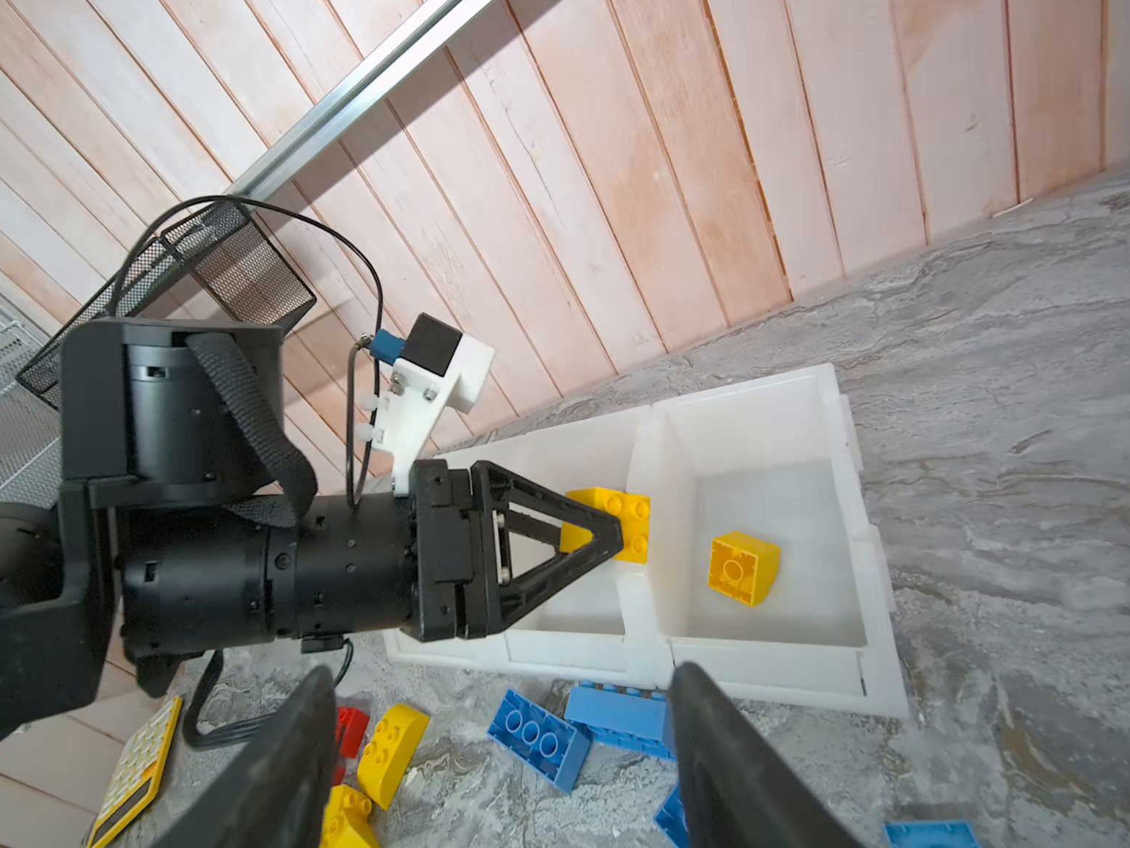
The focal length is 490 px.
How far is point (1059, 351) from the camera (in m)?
0.321
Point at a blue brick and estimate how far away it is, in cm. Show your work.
Location: (538, 735)
Endpoints: (496, 714), (581, 767)
Span in pixels = √((581 - 496)² + (767 - 714)²) = 100 px
Actual span ≈ 6.9 cm
Depth = focal length × actual span / span in pixels = 490 × 6.9 / 100 = 33.8 cm
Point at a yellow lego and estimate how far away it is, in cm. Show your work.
Location: (743, 570)
Endpoints: (730, 596), (753, 537)
Span in pixels = √((753 - 730)² + (596 - 537)²) = 63 px
Actual span ≈ 4.0 cm
Depth = focal length × actual span / span in pixels = 490 × 4.0 / 63 = 31.1 cm
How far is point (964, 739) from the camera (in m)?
0.229
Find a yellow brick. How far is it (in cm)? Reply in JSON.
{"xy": [386, 756], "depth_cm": 37.7}
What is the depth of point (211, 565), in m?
0.178
